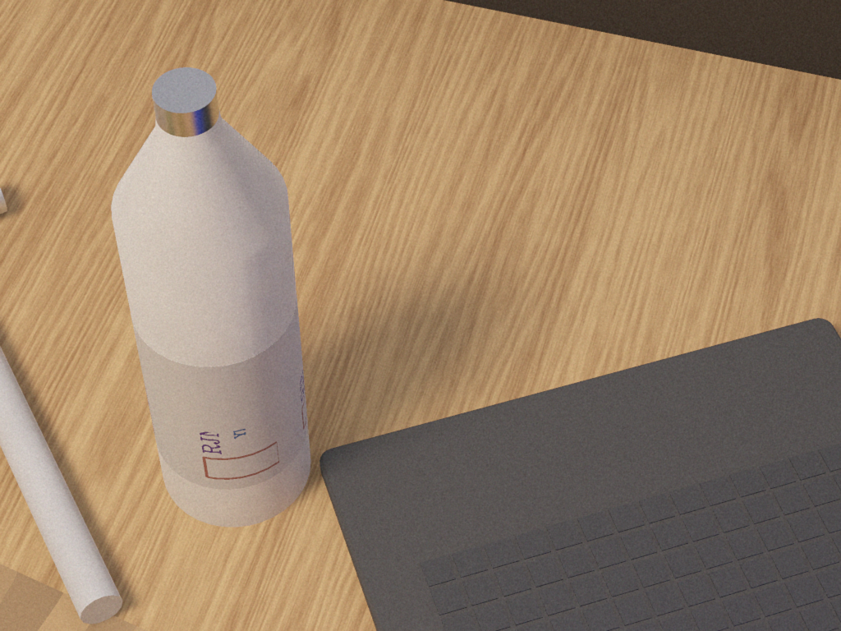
(1) So how far away from us is the bottle at x=214, y=309 in this picture?
Solution: Approximately 37 inches.
(2) please estimate depth for point x=380, y=581
Solution: Approximately 42 inches.
(3) depth of point x=509, y=261
Solution: Approximately 48 inches.
(4) how far between the bottle at x=214, y=309 and point x=380, y=581
Solution: Approximately 8 inches.
